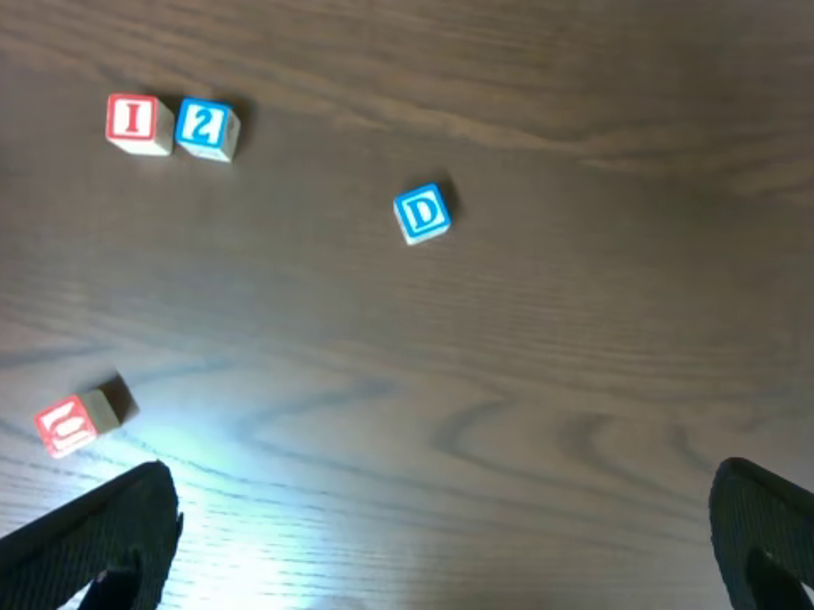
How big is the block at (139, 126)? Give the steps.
True size: about 3.8 cm
Opposite edges: (137, 155), (142, 95)
Apparent size = sqrt((142 - 137)^2 + (155 - 95)^2) = 60 px
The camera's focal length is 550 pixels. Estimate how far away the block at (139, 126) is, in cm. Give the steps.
Depth = focal length * true size / apparent size = 550 * 3.8 / 60 = 34.8 cm
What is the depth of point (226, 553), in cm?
37.3
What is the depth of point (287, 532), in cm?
37.7
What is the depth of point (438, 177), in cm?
39.6
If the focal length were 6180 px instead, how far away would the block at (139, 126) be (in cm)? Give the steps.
Depth = focal length * true size / apparent size = 6180 * 3.8 / 60 = 391.4 cm
